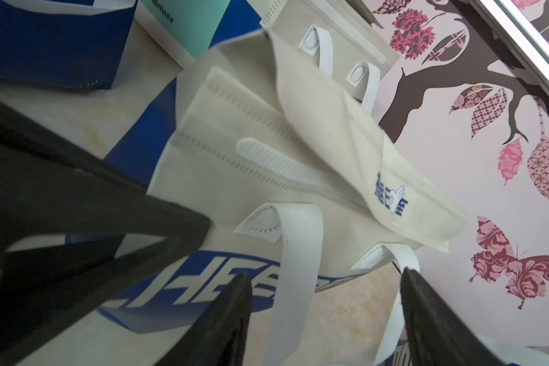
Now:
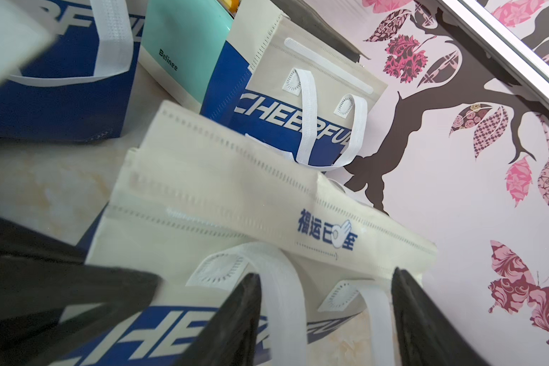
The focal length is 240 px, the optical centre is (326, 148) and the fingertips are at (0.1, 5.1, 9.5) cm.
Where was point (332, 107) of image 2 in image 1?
[345, 73]
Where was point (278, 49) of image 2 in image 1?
[300, 1]
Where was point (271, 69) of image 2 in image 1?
[290, 23]
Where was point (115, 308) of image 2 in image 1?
[172, 244]
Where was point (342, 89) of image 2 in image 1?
[357, 55]
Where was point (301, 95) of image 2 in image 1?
[319, 55]
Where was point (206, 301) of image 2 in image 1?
[249, 250]
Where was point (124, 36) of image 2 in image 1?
out of view
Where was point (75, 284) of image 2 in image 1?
[146, 209]
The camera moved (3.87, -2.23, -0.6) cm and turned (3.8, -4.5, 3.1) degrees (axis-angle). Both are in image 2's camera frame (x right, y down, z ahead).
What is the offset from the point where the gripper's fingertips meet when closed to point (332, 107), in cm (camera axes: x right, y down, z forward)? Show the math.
In image 1: (345, 73)
Lens distortion: small
With the camera's turn undone = (345, 73) rotated by (-3.8, 4.5, -3.1) degrees = (360, 88)
Disparity in x = 360 - 332 = 28 px
Pixels from centre = 360 - 326 = 34 px
Depth = (focal length * move right - pixels from centre * move ahead) / disparity = (240 * 3.87 - 34 * (-0.6)) / 28 = (928.8 - (-20.4)) / 28 = 949.2 / 28 = 33.9 cm
Right of the camera ~ 0.9 cm
Down from the camera ~ -5.4 cm
From the fingertips = (right, down, depth) - fingertips = (0.9, -5.4, 33.9) - (0.1, 5.1, 9.5) = (0.8, -10.5, 24.4) cm
Is that point where the fingertips would close? no
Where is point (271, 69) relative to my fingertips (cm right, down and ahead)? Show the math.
In image 1: (290, 23)
Lens distortion: small
With the camera's turn undone = (290, 23) rotated by (-3.8, 4.5, -3.1) degrees = (304, 45)
Disparity in x = 304 - 271 = 33 px
Pixels from centre = 304 - 326 = -22 px
Depth = (focal length * move right - pixels from centre * move ahead) / disparity = (240 * 3.87 - (-22) * (-0.6)) / 33 = (928.8 - 13.2) / 33 = 915.6 / 33 = 27.7 cm
Right of the camera ~ -6.3 cm
Down from the camera ~ -8.6 cm
From the fingertips = (right, down, depth) - fingertips = (-6.3, -8.6, 27.7) - (0.1, 5.1, 9.5) = (-6.4, -13.7, 18.2) cm
Is that point where the fingertips would close? no
